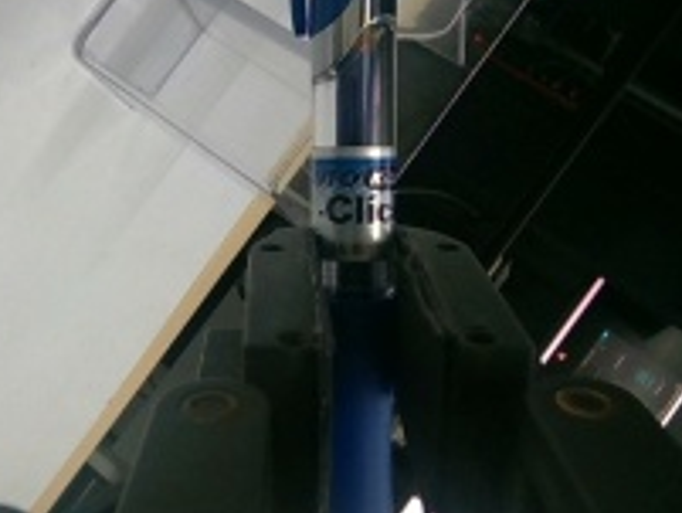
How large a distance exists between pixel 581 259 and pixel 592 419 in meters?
2.35

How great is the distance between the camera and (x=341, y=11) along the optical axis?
0.273 feet

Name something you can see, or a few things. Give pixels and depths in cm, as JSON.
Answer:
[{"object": "blue click pen", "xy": [361, 96], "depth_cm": 8.6}]

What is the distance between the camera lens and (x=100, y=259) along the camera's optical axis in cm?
33.3

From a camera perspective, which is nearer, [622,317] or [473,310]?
[473,310]

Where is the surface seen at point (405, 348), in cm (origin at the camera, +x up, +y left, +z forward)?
(-1.1, -0.8, 9.1)

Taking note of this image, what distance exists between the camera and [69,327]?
0.34m

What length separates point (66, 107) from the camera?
0.25 m

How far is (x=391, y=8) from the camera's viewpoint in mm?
84

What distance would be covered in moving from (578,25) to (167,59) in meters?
2.37

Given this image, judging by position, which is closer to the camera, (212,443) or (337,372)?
(212,443)

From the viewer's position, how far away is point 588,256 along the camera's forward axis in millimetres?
2319

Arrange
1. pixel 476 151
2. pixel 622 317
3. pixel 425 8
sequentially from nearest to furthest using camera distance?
pixel 425 8, pixel 622 317, pixel 476 151

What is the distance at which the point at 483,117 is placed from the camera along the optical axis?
235.0 centimetres

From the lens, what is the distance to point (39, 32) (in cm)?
21.9

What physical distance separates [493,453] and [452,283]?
0.02 m

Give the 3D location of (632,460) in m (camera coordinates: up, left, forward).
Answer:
(-0.017, -0.024, 0.063)

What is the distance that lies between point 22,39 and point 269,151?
83 millimetres
